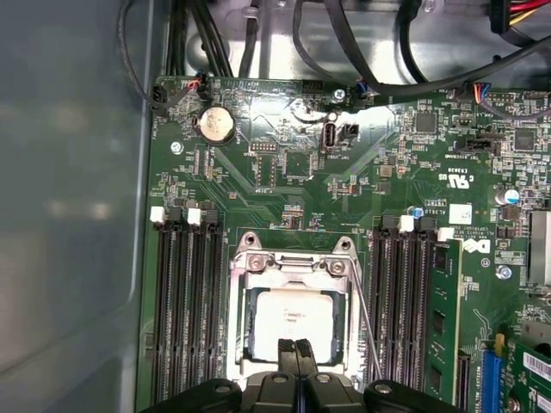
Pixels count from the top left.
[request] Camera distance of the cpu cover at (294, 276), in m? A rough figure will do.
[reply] 0.19 m
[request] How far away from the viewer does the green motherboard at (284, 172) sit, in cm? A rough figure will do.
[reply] 20 cm
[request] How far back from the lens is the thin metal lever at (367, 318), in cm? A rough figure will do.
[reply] 20 cm
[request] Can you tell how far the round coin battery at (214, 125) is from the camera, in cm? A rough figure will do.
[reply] 20 cm
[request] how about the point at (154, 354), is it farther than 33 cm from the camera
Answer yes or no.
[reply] no
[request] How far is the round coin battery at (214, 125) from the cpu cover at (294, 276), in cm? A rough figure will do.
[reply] 10 cm
